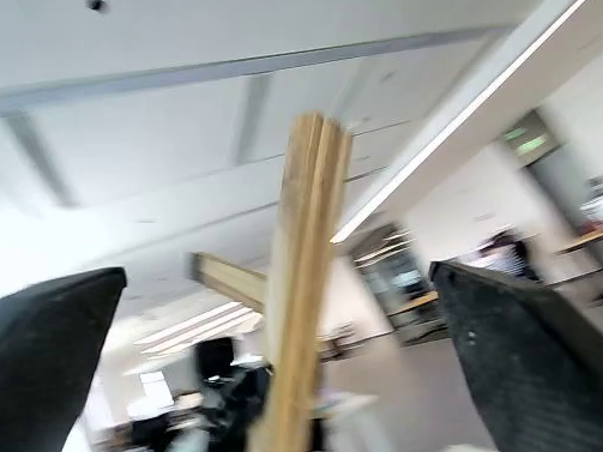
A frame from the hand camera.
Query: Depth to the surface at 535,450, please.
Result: about 6.1 cm
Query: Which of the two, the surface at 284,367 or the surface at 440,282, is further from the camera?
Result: the surface at 284,367
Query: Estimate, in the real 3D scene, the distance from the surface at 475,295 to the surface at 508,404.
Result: about 2.1 cm
